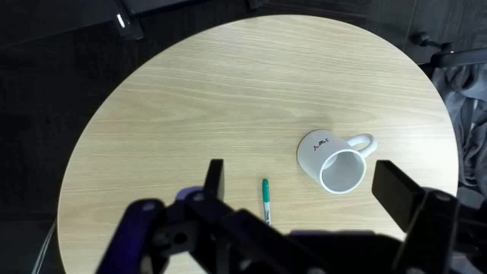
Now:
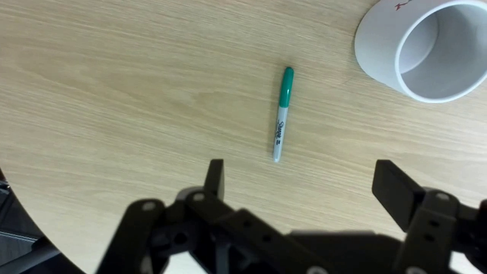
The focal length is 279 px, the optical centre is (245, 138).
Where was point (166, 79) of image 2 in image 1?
hidden
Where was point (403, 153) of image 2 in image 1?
[342, 207]
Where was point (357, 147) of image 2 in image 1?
[314, 211]
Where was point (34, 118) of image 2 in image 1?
[104, 249]
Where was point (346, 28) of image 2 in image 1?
[291, 152]
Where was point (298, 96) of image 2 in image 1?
[274, 192]
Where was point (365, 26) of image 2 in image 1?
[300, 152]
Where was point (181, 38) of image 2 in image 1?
[199, 179]
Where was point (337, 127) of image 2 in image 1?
[300, 203]
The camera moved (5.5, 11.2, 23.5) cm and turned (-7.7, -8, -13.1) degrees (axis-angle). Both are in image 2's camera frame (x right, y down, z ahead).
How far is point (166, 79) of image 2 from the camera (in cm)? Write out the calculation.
Match in image 1: hidden, so can't triangulate
Depth ≈ 35.8 cm
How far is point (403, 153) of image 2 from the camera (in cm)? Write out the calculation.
Match in image 1: (342, 207)
Lens distortion: small
Corrected for the turn = (342, 207) rotated by (7.7, 8, 13.1) degrees = (369, 196)
Disparity in y = 196 − 153 = 43 px
Pixels from centre = 196 − 138 = 58 px
Depth = (focal length × move down − pixels from centre × move ahead) / disparity = (279 × 11.2 − 58 × 23.5) / 43 = (3124.8 − 1363) / 43 = 1761.8 / 43 = 41.0 cm
